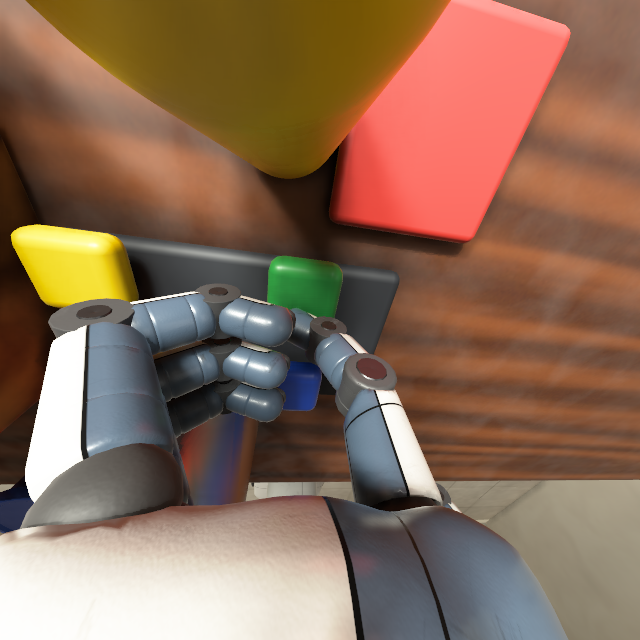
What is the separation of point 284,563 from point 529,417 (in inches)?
15.49

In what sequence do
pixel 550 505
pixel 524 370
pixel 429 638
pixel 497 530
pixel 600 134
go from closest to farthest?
1. pixel 429 638
2. pixel 600 134
3. pixel 524 370
4. pixel 550 505
5. pixel 497 530

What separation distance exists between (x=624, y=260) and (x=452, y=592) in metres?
0.286

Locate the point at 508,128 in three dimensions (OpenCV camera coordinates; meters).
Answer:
(0.100, -0.101, 0.121)

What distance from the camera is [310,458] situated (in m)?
0.307

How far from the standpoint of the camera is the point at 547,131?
134mm

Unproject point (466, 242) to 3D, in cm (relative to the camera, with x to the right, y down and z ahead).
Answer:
(9.9, -5.2, 15.5)

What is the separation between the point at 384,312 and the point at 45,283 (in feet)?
0.648

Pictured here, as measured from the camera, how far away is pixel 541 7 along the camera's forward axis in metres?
0.108

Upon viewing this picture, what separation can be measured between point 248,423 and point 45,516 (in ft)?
0.621

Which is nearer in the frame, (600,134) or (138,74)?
(138,74)

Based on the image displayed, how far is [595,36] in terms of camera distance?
11.5 cm

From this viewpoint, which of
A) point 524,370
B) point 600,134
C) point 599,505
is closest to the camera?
point 600,134

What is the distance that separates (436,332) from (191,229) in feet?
0.687

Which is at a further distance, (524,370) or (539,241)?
(524,370)

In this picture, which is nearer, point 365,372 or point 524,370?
point 365,372

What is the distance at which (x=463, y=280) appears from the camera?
0.182 m

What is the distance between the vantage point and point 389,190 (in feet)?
0.435

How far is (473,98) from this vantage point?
0.374 ft

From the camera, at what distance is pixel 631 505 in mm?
1779

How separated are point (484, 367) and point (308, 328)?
217 mm

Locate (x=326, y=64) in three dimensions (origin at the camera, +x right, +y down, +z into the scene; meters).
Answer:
(0.001, -0.026, 0.023)

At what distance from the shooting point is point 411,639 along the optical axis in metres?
0.021
